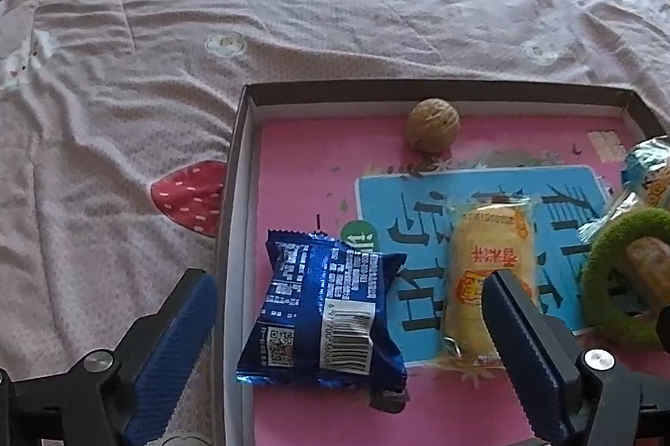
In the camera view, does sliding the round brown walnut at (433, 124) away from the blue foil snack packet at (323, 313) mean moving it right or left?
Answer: right
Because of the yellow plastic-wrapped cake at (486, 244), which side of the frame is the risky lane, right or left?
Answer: right
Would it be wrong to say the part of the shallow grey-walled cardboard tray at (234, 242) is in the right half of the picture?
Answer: yes
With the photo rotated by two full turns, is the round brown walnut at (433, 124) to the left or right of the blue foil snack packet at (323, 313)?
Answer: right
